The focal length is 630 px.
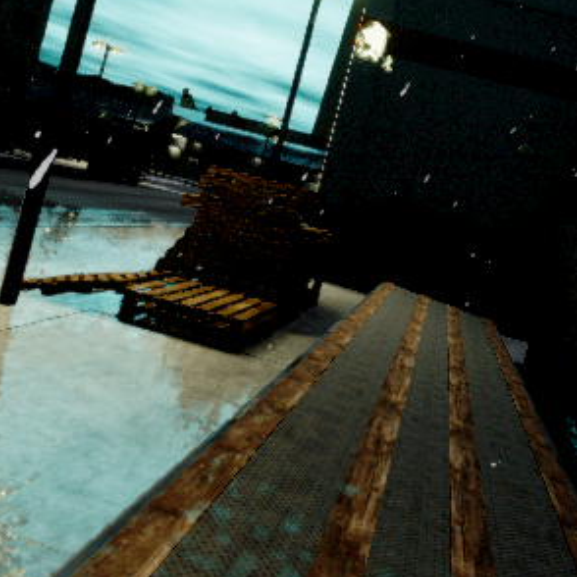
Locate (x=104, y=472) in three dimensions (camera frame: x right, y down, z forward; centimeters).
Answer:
(-146, 150, 590)

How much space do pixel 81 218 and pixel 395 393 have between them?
20204 mm

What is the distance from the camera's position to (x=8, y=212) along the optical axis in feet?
67.8

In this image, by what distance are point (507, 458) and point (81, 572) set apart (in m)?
3.03

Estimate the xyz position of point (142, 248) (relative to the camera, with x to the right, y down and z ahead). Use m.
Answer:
(-3.81, -1.21, 18.19)

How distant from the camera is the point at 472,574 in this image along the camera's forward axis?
2.73 m

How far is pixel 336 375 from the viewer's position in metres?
4.93

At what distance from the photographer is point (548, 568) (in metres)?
3.00

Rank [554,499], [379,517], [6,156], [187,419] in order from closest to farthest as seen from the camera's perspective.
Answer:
[379,517], [554,499], [187,419], [6,156]

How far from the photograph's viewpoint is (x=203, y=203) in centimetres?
1214

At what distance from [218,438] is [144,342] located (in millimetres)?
6683

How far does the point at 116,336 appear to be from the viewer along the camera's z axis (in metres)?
9.75

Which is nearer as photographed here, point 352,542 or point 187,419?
point 352,542

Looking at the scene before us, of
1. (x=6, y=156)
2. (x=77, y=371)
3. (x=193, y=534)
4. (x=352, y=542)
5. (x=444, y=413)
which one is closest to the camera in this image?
(x=193, y=534)

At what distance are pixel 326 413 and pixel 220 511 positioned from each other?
149cm

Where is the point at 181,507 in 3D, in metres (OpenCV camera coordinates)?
(-0.37, 0.81, 2.63)

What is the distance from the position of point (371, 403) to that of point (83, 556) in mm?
2615

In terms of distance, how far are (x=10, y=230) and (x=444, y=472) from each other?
1463 centimetres

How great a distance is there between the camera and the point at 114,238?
739 inches

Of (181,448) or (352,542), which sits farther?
(181,448)

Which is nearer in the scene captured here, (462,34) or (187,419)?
(187,419)

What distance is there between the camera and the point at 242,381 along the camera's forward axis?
29.3 ft

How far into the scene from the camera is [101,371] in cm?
822
